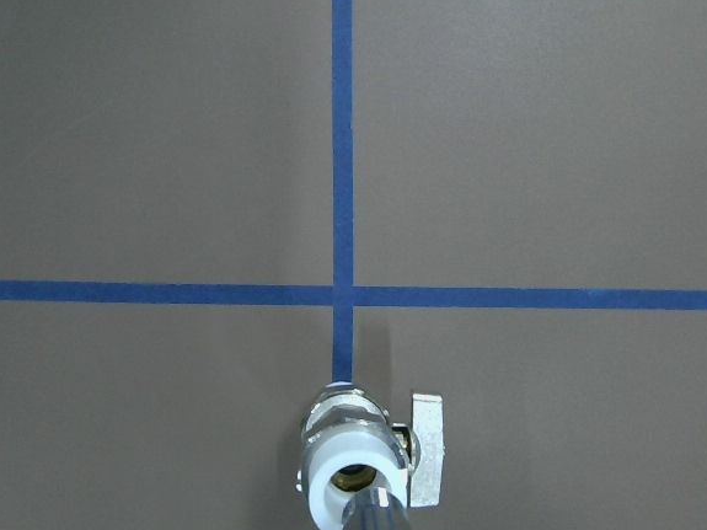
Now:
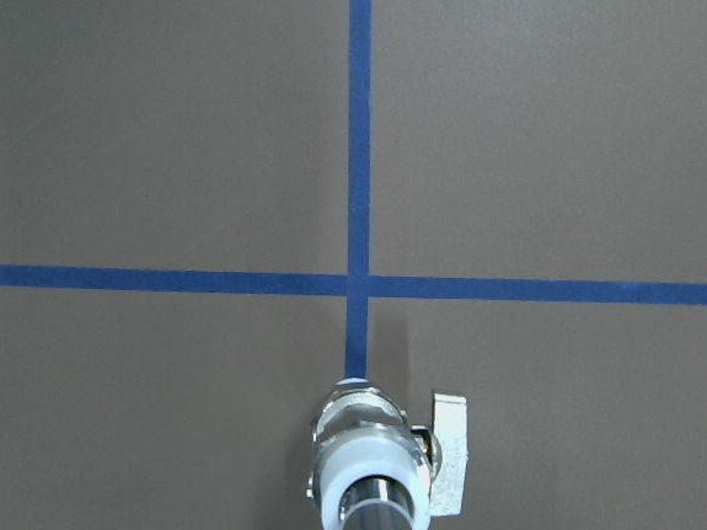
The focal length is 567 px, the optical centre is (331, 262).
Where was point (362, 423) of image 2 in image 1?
[345, 420]
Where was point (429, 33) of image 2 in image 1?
[406, 61]
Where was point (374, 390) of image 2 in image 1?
[359, 392]
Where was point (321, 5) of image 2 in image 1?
[306, 36]
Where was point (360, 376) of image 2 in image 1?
[347, 380]
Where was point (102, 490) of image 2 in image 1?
[106, 490]
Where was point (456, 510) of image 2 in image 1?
[435, 501]
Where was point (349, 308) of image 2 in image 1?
[336, 316]
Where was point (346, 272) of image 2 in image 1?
[332, 283]
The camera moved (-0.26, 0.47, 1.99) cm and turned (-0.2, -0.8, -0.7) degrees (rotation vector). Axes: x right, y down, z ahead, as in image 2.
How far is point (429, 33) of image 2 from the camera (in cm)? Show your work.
Same point in image 1: (406, 61)
Lens distortion: small
Corrected for the turn = (406, 61) rotated by (0.2, 0.8, 0.7) degrees = (417, 59)
Parallax in y = 59 - 33 = 26 px
Pixels from centre = 59 - 262 = -203 px
Depth = (focal length × move down - pixels from centre × move ahead) / parallax = (567 × 0.47 - (-203) × 1.99) / 26 = (266.49 - (-403.97)) / 26 = 670.46 / 26 = 25.8 cm
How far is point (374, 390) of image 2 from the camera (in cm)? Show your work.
Same point in image 1: (359, 392)
Lens distortion: small
Corrected for the turn = (359, 392) rotated by (0.2, 0.8, 0.7) degrees = (365, 390)
Parallax in x = 365 - 374 = -9 px, too small to triangulate
Estimated depth ≈ 24.7 cm
